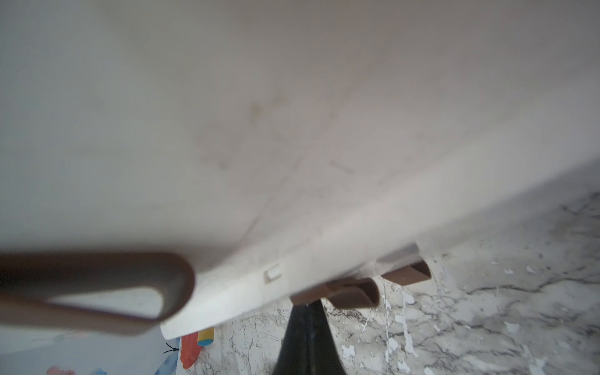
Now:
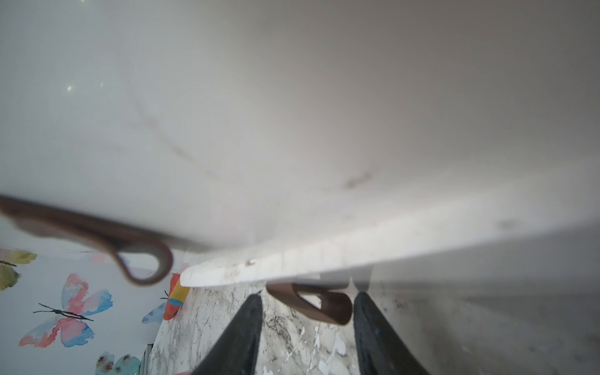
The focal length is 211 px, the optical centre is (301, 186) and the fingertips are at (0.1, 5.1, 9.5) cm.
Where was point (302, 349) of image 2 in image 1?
[375, 316]
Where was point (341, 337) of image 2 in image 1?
[407, 292]
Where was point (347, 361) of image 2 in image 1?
[418, 305]
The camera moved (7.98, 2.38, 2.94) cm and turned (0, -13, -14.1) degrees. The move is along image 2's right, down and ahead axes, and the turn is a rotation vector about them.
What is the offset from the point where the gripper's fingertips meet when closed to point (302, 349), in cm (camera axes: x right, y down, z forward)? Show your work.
Match in image 1: (375, 316)
Lens distortion: small
With the camera's turn undone = (375, 316) rotated by (0, 13, 14.1) degrees = (395, 350)
Disparity in x = 395 - 302 = 93 px
Pixels from centre = 395 - 301 = 94 px
Depth = (focal length * move right - pixels from centre * move ahead) / disparity = (211 * 7.98 - 94 * 2.94) / 93 = (1683.78 - 276.36) / 93 = 1407.42 / 93 = 15.1 cm
Right of the camera: about 0.0 cm
Down from the camera: about 11.0 cm
Offset = (right, down, depth) - fingertips = (0.0, 11.0, 15.1) - (0.1, 5.1, 9.5) = (-0.1, 5.9, 5.6) cm
Would closing now pinch that exact spot? no
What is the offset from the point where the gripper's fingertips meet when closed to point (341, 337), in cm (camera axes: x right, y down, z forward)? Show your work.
Match in image 1: (407, 292)
Lens distortion: small
With the camera's turn undone = (407, 292) rotated by (0, 13, 14.1) degrees = (440, 339)
Disparity in x = 440 - 341 = 99 px
Pixels from centre = 440 - 301 = 139 px
Depth = (focal length * move right - pixels from centre * move ahead) / disparity = (211 * 7.98 - 139 * 2.94) / 99 = (1683.78 - 408.66) / 99 = 1275.12 / 99 = 12.9 cm
Right of the camera: about 2.4 cm
Down from the camera: about 8.7 cm
Offset = (right, down, depth) - fingertips = (2.4, 8.7, 12.9) - (0.1, 5.1, 9.5) = (2.3, 3.6, 3.4) cm
Would closing now pinch that exact spot? no
